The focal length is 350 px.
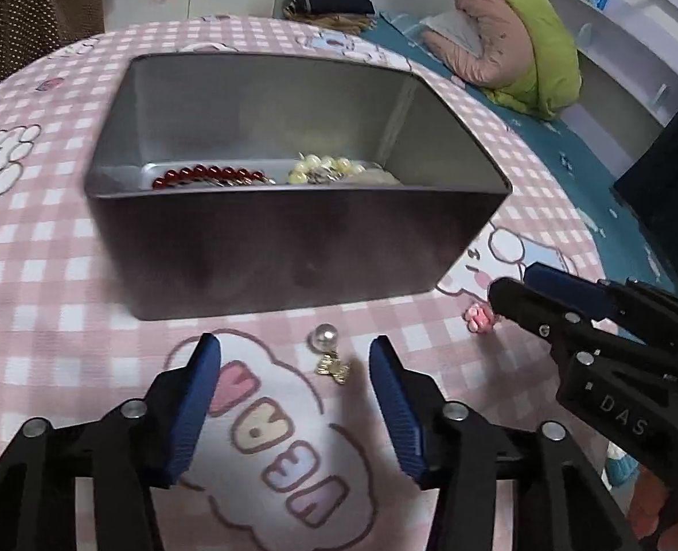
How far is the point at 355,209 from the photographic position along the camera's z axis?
0.334ft

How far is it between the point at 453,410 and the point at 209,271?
0.272 feet

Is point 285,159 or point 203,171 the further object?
point 285,159

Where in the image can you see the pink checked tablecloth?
[7,251]

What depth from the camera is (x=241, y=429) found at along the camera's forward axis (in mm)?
112

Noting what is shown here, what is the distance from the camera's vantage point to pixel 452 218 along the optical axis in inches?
4.78

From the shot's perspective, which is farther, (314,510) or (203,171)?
(203,171)

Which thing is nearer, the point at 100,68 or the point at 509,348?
the point at 509,348

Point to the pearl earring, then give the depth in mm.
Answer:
(330,354), 139 mm

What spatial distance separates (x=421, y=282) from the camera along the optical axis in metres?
0.160

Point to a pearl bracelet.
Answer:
[328, 167]

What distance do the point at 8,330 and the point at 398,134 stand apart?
0.729 ft

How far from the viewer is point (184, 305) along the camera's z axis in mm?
121

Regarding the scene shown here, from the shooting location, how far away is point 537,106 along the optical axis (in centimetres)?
117.0

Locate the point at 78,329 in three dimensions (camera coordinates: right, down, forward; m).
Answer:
(-0.102, 0.024, 0.111)

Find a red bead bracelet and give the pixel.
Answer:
(209, 174)

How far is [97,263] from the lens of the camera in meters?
0.128

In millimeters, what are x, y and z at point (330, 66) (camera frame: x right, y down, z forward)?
(-2, -100, 149)

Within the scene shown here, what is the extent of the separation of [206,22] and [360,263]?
1.221 ft

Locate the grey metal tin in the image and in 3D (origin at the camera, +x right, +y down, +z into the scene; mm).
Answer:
[294, 251], at (-14, -8, 111)

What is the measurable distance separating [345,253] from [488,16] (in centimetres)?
148.9

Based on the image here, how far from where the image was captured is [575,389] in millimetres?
90
